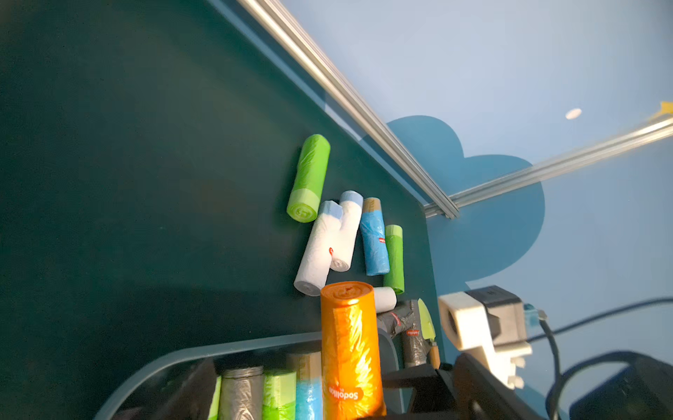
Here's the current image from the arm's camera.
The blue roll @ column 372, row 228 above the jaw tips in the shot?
yes

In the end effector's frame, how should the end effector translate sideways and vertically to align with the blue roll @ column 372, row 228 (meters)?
right 0.078, down 0.123

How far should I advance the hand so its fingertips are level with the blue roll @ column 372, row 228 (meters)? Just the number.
0.337

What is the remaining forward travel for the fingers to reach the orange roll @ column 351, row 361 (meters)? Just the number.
0.030

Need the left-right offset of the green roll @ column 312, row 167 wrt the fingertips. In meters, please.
left 0.031

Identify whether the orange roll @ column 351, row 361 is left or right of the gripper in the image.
right

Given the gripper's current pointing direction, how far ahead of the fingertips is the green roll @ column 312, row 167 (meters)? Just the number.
0.293

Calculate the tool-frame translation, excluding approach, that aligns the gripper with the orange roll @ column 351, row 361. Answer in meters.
right 0.012, down 0.045

